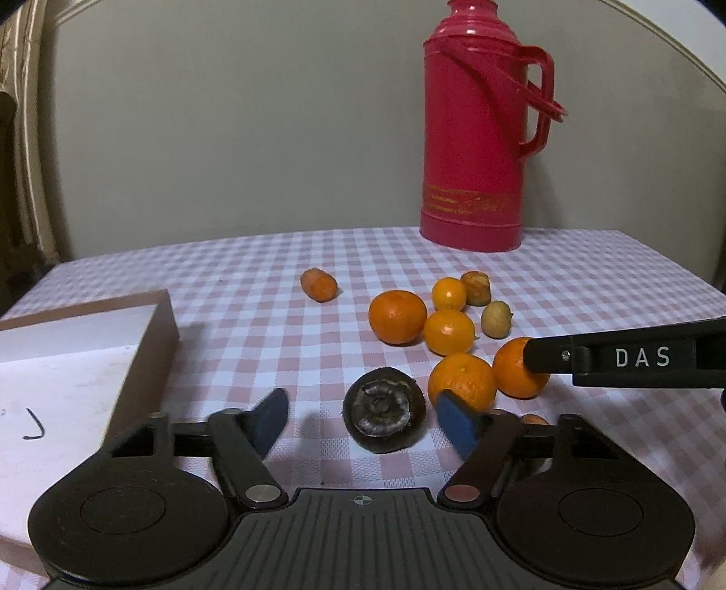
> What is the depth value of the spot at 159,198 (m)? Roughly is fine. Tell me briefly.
0.48 m from the camera.
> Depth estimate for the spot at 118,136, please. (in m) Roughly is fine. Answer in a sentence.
Its depth is about 0.42 m.
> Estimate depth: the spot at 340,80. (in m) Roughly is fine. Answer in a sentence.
It's 0.42 m away.
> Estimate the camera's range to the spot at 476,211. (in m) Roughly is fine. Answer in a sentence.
That's 0.40 m.
